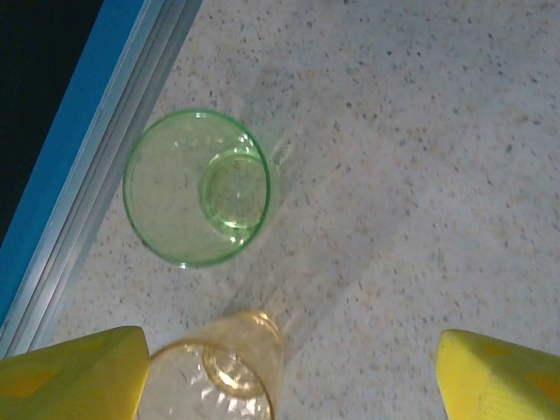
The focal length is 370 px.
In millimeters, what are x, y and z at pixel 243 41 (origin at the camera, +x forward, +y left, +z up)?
(246, 24, 113)

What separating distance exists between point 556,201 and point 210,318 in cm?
22.9

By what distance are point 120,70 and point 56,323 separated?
19.6cm

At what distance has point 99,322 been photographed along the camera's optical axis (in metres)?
0.269

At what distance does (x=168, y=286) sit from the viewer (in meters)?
0.258

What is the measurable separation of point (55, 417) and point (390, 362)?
0.689ft

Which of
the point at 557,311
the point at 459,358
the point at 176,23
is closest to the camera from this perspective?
the point at 459,358

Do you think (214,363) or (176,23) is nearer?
(214,363)

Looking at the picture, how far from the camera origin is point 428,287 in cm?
22.5

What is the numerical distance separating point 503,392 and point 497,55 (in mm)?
217

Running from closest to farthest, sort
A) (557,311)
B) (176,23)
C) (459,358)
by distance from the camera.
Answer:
(459,358)
(557,311)
(176,23)

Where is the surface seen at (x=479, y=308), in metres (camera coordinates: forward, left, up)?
(0.219, -0.122, -0.060)

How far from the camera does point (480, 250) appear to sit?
0.219m

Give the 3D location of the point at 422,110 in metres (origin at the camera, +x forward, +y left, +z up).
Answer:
(0.225, -0.088, 0.061)

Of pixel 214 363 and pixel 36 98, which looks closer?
pixel 214 363

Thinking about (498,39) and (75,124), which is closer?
(498,39)

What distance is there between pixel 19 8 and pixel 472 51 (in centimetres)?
28.0

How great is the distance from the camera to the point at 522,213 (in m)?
0.214

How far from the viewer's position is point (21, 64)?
246mm

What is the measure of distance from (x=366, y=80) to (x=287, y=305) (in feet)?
0.507

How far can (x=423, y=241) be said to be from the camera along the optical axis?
225mm

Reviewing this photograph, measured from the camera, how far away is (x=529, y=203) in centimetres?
21.4

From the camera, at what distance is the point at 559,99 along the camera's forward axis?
0.210 meters
